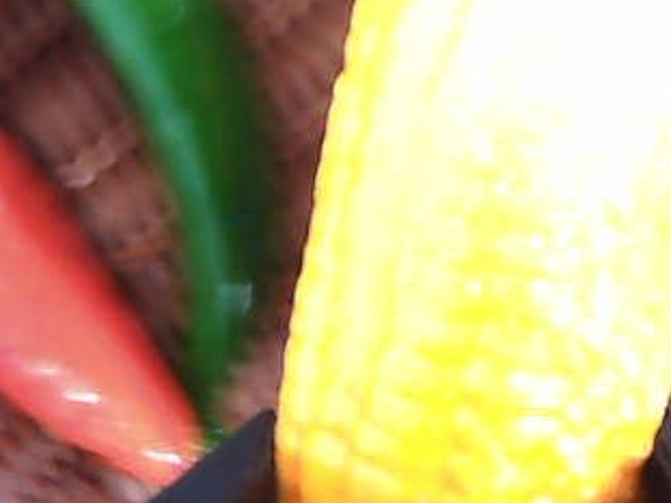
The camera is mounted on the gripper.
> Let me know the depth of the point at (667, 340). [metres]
0.100 m.
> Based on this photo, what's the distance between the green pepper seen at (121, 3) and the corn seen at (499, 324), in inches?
4.1 in.
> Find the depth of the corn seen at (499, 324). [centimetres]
9.3 cm.
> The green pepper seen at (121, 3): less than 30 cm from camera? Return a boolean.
True
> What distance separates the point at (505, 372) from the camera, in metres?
0.093 m.
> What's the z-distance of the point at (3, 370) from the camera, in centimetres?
18.4 cm.
